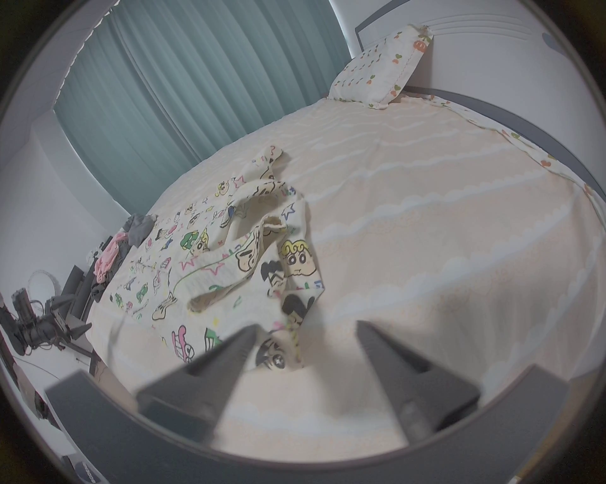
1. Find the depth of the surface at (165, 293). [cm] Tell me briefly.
The range from the camera to the surface at (165, 293) is 20.2cm.
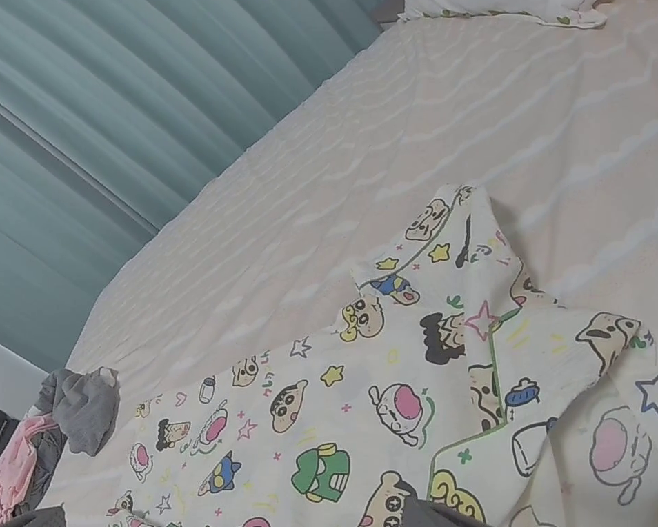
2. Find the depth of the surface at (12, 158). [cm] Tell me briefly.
The range from the camera to the surface at (12, 158) is 124.8cm.
